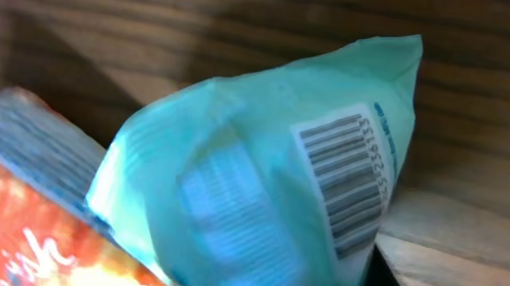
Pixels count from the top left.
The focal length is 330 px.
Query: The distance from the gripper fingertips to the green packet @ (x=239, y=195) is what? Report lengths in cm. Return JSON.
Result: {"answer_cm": 4.9}
